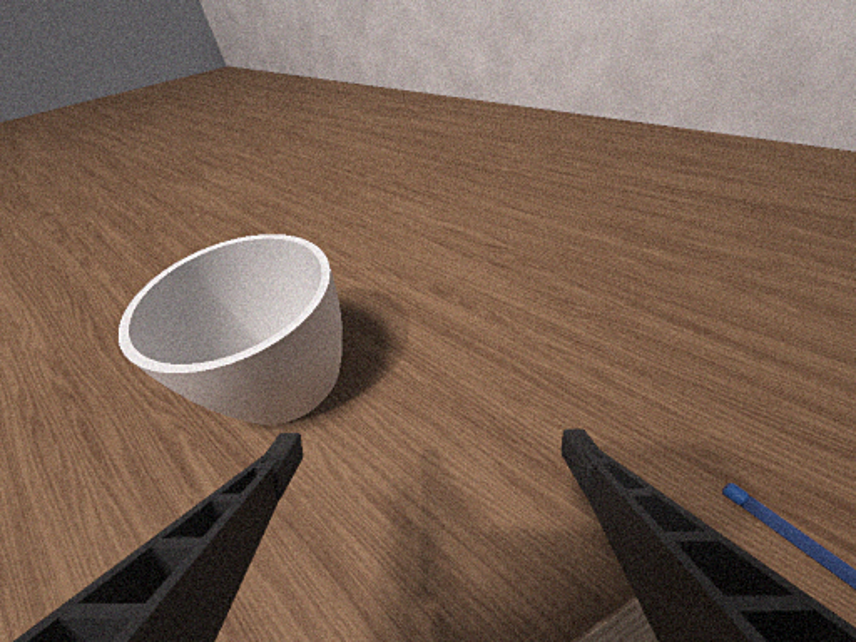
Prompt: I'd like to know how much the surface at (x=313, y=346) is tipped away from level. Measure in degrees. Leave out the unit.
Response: 84

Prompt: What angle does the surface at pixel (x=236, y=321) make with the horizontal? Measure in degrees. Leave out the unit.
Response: 76

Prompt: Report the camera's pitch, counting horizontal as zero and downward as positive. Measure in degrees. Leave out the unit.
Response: 47

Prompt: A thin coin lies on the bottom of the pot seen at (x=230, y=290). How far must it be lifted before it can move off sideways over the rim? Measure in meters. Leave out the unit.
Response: 0.078

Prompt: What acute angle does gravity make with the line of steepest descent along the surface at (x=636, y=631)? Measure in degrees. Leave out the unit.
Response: 90

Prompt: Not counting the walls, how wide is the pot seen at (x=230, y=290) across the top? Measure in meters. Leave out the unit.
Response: 0.103

